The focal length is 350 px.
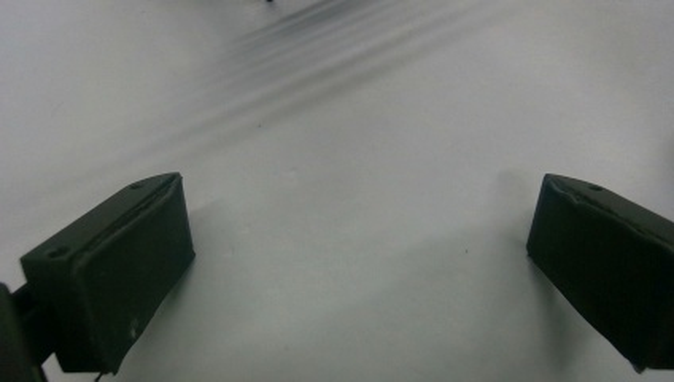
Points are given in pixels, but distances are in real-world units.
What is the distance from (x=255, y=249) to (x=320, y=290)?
22 mm

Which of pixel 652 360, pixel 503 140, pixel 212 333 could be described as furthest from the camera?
pixel 503 140

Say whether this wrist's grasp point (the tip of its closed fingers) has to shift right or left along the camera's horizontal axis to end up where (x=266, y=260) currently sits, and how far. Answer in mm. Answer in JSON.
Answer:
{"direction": "left", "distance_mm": 30}

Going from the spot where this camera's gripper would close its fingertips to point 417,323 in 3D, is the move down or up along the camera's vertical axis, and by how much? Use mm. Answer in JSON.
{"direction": "down", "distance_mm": 34}

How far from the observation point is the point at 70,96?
0.381 ft

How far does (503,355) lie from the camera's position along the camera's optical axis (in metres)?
0.089

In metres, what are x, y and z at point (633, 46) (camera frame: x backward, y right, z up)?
(-0.128, 0.111, 0.054)

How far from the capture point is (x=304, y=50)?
0.409 ft

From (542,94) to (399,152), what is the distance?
0.186 ft

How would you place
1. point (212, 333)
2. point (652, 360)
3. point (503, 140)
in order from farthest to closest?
point (503, 140)
point (212, 333)
point (652, 360)

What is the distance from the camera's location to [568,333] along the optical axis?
92 mm

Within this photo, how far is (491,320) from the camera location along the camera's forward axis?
9.2 centimetres

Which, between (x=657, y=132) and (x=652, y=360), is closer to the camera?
(x=652, y=360)

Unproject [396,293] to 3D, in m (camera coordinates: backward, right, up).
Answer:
(-0.095, 0.016, -0.028)

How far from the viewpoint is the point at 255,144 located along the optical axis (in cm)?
11.1

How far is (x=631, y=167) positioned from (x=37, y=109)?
0.641 ft

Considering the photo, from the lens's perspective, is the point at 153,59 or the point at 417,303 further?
the point at 153,59

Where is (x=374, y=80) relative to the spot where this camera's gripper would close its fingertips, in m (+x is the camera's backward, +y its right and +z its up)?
(-0.009, 0.003, 0.041)

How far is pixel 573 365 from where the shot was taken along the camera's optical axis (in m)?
0.089

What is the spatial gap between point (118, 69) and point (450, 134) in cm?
11.7

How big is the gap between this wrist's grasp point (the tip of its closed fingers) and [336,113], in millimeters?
30

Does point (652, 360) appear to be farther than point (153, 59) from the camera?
No

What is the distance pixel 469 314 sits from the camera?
0.305 ft

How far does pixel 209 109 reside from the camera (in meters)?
0.115

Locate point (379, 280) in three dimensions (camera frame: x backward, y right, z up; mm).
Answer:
(-96, 12, -25)

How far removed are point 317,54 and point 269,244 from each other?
7.0cm

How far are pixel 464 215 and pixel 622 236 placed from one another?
0.043 metres
